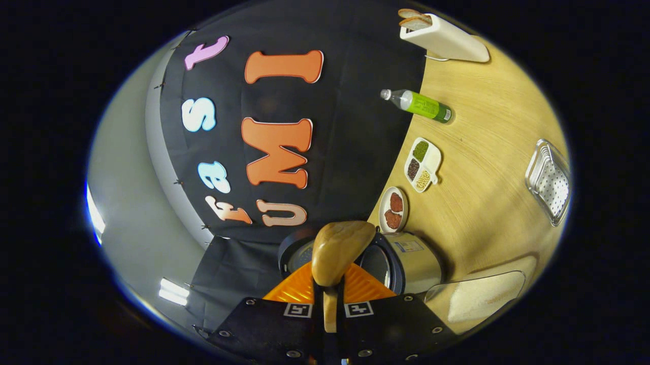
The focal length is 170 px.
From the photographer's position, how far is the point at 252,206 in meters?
0.89

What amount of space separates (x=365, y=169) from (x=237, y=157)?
59.9 centimetres

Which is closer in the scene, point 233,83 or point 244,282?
point 233,83

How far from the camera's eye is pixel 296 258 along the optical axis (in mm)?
330

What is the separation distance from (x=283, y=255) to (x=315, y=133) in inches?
19.85

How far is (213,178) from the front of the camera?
0.75m

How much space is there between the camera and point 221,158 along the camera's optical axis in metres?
0.68

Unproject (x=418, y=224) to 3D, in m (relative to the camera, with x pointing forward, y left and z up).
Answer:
(0.455, -0.304, -0.146)

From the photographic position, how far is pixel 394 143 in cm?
61.8

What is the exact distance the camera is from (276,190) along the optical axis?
0.80m

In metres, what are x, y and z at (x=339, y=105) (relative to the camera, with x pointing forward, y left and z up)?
(0.529, -0.053, 0.334)

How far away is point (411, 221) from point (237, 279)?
46.00 inches

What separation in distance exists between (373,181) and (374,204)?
0.582 feet

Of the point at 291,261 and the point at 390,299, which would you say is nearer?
the point at 390,299

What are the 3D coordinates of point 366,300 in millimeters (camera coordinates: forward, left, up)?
(72, -25, -79)

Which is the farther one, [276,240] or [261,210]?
[276,240]

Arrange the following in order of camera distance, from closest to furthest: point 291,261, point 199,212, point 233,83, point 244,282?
point 291,261 → point 233,83 → point 244,282 → point 199,212

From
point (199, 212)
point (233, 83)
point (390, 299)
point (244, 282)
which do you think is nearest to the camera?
point (390, 299)

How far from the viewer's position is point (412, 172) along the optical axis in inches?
19.65

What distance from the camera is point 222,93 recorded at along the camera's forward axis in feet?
1.54

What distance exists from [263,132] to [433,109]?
0.60 metres

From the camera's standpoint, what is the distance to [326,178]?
750mm

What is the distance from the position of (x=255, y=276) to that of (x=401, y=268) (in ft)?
3.37
